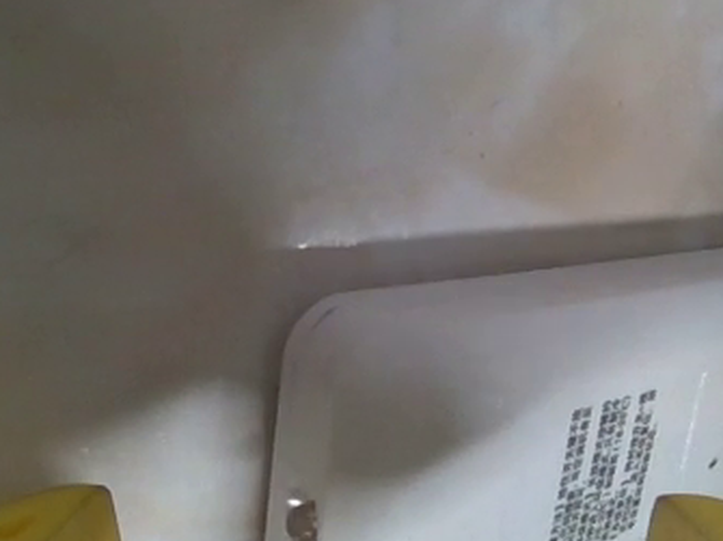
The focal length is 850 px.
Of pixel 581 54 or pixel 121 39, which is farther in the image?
pixel 581 54

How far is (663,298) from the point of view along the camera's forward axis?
4.94 inches

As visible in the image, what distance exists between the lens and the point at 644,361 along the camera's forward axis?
0.408ft

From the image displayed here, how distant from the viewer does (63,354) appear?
9.4 centimetres

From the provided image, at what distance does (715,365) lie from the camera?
13.5 cm

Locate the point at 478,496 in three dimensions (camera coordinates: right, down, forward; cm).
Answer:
(1.5, 2.9, 11.2)

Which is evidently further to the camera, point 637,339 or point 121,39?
point 637,339

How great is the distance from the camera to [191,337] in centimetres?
10.3

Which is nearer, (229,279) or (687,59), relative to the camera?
(229,279)

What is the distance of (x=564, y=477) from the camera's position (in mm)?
120

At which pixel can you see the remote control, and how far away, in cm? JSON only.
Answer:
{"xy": [521, 432], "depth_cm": 11.3}

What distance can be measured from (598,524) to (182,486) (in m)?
0.063

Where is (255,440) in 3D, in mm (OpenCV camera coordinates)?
(-14, 22, 113)

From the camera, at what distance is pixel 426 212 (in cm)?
11.6

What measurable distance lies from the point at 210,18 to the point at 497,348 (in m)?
0.054

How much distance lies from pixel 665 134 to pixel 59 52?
3.83 inches

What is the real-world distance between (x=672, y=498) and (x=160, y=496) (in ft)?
0.198

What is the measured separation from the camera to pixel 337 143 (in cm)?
10.5
